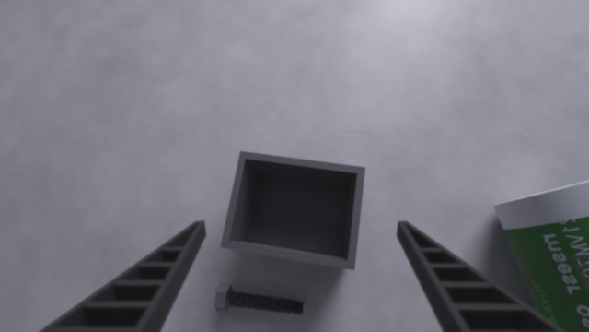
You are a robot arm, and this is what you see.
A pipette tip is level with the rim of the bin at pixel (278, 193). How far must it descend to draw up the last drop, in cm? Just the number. 4
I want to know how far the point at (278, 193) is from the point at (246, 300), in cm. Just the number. 7
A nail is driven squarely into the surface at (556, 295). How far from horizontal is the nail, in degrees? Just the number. 15
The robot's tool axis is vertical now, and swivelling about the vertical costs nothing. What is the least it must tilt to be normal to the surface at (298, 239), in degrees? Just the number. 0
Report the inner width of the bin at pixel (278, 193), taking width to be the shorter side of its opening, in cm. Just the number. 5
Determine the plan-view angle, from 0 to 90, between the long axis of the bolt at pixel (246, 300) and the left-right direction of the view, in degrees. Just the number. 6
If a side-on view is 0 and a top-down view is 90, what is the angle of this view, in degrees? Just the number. 75
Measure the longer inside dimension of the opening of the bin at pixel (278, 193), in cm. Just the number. 7
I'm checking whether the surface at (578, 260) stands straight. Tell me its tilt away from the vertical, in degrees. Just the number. 42
